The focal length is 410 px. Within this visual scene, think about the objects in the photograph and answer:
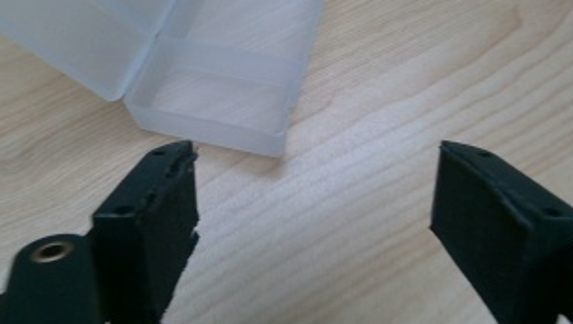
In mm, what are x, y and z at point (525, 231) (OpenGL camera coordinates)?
(40, -12, -70)

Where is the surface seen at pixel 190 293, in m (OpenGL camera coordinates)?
(-0.037, -0.050, -0.155)

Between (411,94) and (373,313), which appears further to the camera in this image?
(411,94)

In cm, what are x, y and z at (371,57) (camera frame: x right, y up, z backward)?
(4.5, 5.6, -21.7)

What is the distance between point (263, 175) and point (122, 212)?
11.1cm

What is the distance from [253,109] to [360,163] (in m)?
0.06

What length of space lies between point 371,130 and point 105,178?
12.3 cm

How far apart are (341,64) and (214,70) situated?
0.219ft

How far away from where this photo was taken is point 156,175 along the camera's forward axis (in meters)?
0.08

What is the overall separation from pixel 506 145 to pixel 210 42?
0.517ft

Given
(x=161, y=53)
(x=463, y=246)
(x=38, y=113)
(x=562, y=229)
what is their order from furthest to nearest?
(x=161, y=53) → (x=38, y=113) → (x=463, y=246) → (x=562, y=229)

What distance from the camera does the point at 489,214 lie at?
8.0 centimetres

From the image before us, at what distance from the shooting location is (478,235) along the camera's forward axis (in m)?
0.08

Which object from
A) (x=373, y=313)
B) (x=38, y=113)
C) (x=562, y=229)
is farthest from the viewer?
(x=38, y=113)

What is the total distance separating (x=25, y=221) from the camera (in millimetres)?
165

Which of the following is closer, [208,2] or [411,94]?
[411,94]

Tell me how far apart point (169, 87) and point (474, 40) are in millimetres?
169

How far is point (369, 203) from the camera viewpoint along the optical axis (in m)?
0.18

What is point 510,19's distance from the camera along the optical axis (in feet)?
0.78

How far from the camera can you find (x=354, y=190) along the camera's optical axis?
0.18 m

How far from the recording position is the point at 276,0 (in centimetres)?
23.4

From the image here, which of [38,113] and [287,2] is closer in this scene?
[38,113]

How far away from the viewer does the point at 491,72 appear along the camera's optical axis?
21.6cm
